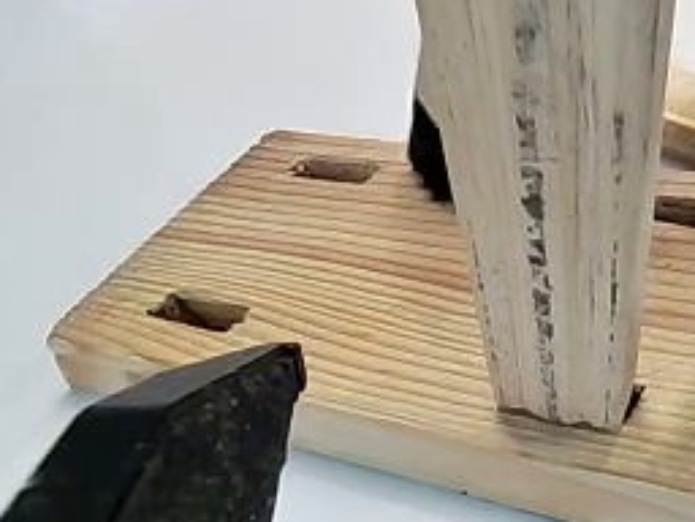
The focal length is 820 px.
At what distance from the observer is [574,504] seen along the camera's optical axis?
191 mm

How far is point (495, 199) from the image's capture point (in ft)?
0.463

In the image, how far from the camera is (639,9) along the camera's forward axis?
0.107 metres

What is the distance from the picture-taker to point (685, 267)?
226mm

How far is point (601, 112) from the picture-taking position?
12.1 cm

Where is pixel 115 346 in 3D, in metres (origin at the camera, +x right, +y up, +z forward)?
(-0.064, -0.025, 0.246)

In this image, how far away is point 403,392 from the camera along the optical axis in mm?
217

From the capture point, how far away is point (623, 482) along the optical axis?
0.177 meters

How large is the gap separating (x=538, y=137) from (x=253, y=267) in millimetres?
165

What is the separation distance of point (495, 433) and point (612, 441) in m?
0.029

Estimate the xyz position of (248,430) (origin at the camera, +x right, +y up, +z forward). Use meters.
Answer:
(-0.010, -0.018, 0.091)

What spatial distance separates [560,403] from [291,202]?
0.151 m

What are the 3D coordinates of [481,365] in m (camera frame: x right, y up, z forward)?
(0.036, -0.028, 0.215)

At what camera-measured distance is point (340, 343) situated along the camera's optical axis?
0.238 metres

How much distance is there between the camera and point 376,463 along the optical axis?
0.740 feet
